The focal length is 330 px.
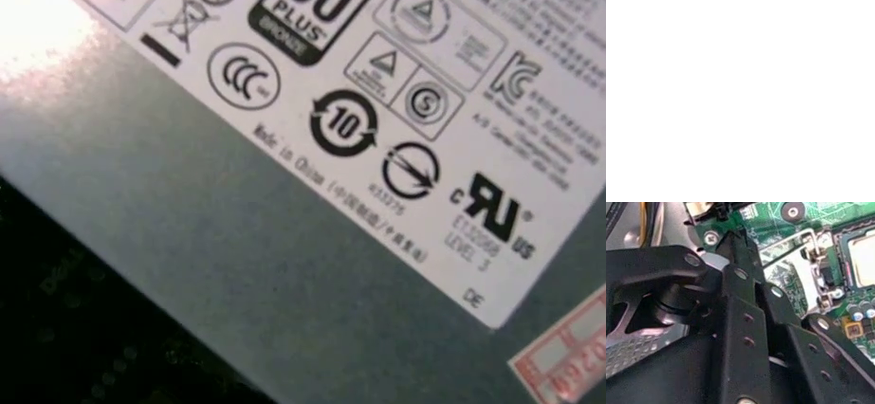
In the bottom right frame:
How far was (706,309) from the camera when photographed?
0.370 ft

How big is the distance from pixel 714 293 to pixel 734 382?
0.047m

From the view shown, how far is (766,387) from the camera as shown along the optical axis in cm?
7.4

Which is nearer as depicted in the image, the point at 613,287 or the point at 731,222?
the point at 613,287

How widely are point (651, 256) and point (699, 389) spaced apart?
4.9 centimetres

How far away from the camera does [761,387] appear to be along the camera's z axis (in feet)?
0.241

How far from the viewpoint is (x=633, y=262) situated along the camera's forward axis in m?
0.095

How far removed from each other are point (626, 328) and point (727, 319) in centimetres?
3.4

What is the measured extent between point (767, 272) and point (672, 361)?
118 mm

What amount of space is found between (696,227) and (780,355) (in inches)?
3.72

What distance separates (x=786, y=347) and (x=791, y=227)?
0.090 m

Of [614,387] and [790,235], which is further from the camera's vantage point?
[790,235]

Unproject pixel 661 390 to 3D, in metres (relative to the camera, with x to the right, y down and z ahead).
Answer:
(-0.016, 0.018, 0.068)

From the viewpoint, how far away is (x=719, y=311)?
0.097 metres

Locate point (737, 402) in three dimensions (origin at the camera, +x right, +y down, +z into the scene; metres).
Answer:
(-0.001, 0.019, 0.066)

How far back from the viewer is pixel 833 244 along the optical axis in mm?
176

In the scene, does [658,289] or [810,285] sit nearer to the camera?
[658,289]

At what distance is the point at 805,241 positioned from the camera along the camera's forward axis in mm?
171

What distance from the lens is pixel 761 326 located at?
95 mm

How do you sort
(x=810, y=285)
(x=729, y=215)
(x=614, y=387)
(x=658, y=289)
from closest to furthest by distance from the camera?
(x=614, y=387), (x=658, y=289), (x=729, y=215), (x=810, y=285)

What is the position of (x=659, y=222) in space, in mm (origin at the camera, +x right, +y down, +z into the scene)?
(-41, -41, 162)

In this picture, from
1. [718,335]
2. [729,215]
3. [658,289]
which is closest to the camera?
[718,335]

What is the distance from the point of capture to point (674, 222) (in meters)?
0.177
